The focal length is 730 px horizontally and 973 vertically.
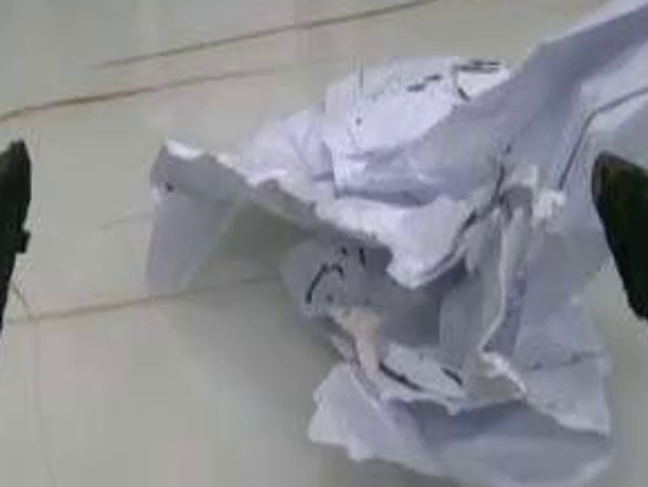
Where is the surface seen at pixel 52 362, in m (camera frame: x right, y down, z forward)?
(-0.078, 0.026, 0.203)

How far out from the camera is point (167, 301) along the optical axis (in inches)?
8.48

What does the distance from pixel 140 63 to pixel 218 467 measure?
0.198 meters

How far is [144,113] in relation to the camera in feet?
0.976

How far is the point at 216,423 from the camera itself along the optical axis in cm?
18.2

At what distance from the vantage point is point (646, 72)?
14.7cm

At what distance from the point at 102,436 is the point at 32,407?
0.98 inches

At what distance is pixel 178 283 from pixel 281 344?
41 millimetres

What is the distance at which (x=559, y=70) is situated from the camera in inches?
6.12

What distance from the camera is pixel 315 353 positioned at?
0.195m

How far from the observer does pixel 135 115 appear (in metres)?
0.296

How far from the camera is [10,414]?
0.191m

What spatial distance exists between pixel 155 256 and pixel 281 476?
0.252 ft

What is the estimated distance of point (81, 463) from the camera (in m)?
0.177

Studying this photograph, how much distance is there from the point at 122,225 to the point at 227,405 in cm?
8.2

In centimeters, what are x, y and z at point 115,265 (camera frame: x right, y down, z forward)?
(-6.8, 0.5, 23.0)

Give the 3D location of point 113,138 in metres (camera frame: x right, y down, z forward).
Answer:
(-0.086, -0.033, 0.287)
